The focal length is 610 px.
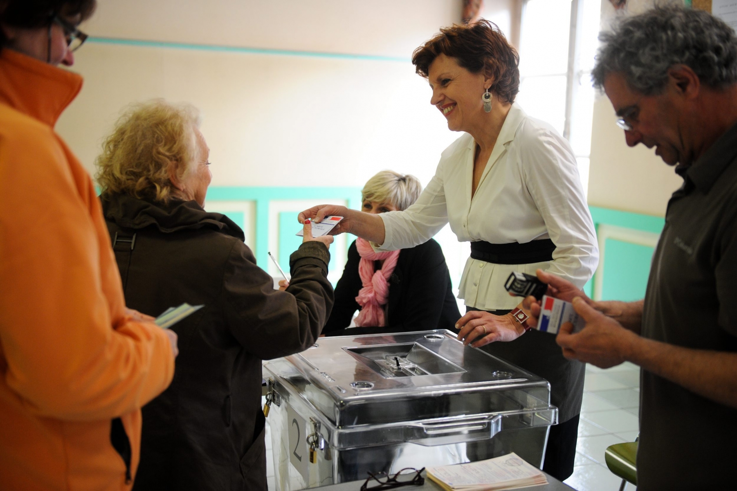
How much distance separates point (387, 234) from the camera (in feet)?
7.61

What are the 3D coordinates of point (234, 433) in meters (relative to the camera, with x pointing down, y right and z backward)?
(0.47, -0.33, -1.53)

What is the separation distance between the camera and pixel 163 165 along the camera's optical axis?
150 cm

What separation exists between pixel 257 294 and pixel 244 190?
357 cm

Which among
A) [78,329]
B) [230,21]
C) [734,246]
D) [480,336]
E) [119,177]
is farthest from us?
[230,21]

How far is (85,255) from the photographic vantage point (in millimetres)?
812

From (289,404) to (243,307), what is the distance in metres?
0.52

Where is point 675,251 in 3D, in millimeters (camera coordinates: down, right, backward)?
(11, 577, -1147)

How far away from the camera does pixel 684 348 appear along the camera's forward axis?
1073mm

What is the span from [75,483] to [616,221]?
4.05 m

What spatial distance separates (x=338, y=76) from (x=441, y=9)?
1.13 meters

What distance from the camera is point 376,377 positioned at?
1620 mm

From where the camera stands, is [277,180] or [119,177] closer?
[119,177]

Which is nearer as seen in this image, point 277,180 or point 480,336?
point 480,336

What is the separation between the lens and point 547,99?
17.2 ft

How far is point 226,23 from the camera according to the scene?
471 cm

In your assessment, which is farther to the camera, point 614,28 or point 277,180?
point 277,180

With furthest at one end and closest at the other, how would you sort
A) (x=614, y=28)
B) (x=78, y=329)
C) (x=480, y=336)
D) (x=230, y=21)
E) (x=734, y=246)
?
(x=230, y=21) → (x=480, y=336) → (x=614, y=28) → (x=734, y=246) → (x=78, y=329)

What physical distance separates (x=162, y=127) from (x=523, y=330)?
1.13 metres

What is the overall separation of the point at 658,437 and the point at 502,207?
2.91 ft

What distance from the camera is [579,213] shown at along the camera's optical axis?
1.83 metres

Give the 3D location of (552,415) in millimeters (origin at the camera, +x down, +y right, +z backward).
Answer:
(456, 494, -1636)

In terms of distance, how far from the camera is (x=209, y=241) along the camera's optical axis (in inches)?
56.0
